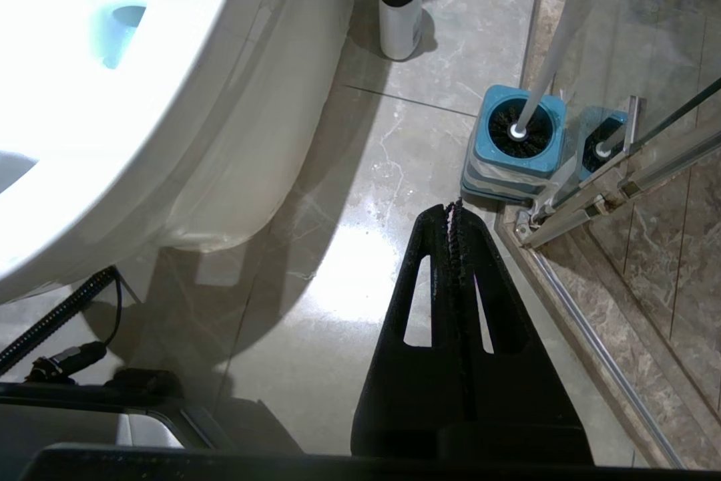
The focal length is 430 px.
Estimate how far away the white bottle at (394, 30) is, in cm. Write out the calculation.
Physical span ≈ 6.3 cm
Opposite edges: (380, 30), (420, 30)
Apparent span = 420 - 380 = 40 px
Depth = focal length × physical span / apparent span = 430 × 6.3 / 40 = 67.7 cm
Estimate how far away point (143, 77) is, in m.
0.264
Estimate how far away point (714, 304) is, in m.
0.643
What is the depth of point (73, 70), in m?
0.450
